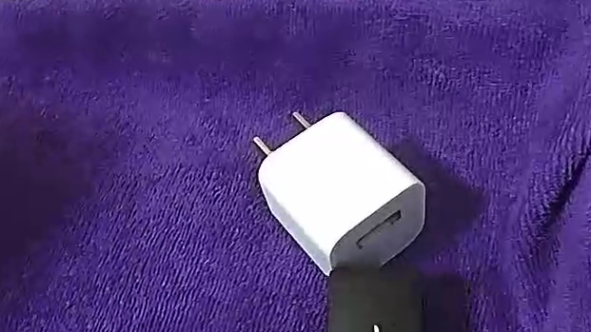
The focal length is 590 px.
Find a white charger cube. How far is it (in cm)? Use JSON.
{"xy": [335, 189], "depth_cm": 12.4}
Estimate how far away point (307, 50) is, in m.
0.15
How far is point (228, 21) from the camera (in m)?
0.15
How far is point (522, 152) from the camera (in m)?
0.14
